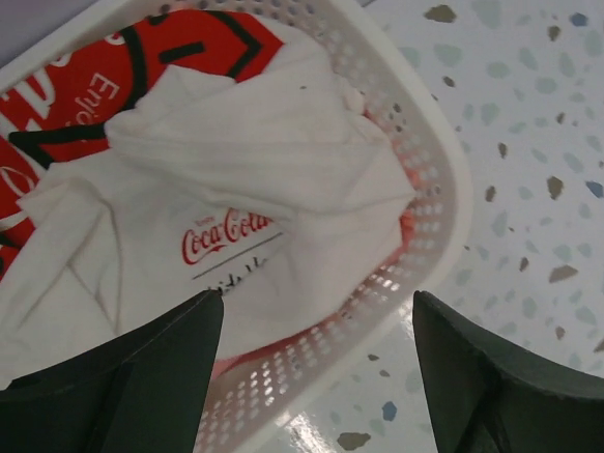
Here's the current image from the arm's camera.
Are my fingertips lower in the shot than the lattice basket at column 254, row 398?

No

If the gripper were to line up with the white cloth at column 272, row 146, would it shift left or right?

Left

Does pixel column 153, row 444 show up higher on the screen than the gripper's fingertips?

No

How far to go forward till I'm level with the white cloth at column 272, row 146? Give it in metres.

Roughly 0.097 m

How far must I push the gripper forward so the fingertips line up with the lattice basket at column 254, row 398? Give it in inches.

Roughly 0.5 in

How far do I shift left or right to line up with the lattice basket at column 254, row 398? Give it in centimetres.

Left 4.6 cm

